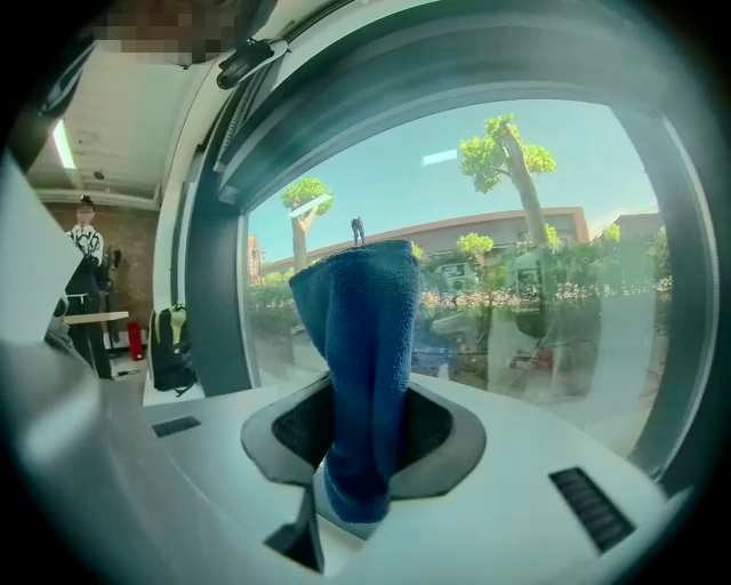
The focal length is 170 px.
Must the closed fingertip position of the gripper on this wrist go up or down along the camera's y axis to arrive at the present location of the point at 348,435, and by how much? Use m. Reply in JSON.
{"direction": "down", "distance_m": 0.025}

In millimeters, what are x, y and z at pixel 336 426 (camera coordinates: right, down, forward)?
(-16, 73, 77)

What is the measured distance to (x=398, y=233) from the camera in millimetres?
219

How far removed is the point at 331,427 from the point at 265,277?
354mm

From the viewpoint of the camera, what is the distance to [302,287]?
94 millimetres

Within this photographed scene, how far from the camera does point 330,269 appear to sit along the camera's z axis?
84 millimetres

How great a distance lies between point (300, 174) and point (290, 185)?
0.116 feet

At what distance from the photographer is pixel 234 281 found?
36.1cm

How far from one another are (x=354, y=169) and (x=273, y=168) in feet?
0.54

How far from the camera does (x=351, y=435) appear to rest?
74 millimetres

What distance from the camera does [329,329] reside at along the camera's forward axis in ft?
0.27

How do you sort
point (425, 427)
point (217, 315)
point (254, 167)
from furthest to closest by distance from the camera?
point (217, 315) > point (254, 167) > point (425, 427)

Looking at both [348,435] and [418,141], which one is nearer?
[348,435]

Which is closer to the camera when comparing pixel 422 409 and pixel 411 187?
pixel 422 409

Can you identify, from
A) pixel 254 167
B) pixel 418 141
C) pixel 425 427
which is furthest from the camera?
pixel 254 167

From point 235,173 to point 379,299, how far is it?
405 mm

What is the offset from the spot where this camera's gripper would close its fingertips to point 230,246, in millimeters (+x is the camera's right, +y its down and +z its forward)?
(-326, -159, 247)

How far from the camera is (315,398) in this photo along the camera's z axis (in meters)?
0.07

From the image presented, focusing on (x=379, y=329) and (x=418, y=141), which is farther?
(x=418, y=141)

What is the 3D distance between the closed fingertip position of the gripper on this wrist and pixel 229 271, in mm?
415

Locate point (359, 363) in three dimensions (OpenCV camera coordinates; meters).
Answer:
(-0.003, 0.034, 0.075)

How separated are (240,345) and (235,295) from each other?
12.4 centimetres

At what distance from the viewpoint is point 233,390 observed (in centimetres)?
32.3

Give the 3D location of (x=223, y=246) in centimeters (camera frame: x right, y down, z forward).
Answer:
(-34.2, -10.4, 33.9)

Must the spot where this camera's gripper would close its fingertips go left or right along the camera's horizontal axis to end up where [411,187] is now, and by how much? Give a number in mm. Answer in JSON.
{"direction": "right", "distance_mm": 67}

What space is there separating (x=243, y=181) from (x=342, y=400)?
43.9 cm

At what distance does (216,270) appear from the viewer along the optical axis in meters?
0.32
